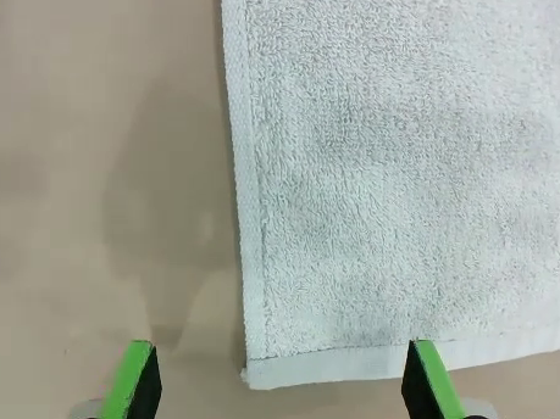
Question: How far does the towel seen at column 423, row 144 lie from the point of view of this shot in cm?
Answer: The depth is 13.5 centimeters.

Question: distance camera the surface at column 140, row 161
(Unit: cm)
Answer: The camera is 13.1 centimeters from the surface at column 140, row 161.

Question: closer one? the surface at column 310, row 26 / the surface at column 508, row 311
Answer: Pretty sure it's the surface at column 310, row 26.

